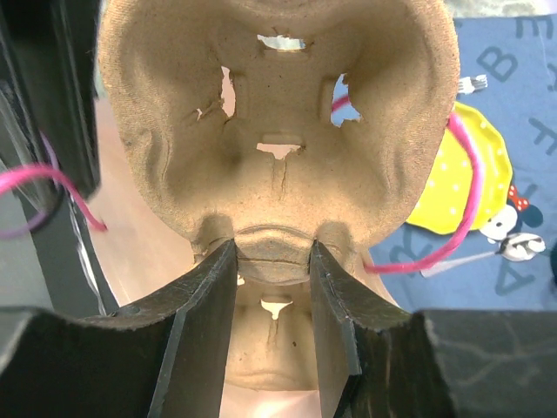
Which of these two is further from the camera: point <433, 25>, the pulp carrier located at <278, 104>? pulp carrier located at <278, 104>
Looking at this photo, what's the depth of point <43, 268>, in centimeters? 42.5
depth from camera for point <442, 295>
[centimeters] 44.6
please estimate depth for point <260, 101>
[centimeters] 13.8
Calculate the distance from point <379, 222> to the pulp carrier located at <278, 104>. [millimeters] 62
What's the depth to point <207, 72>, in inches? 4.9
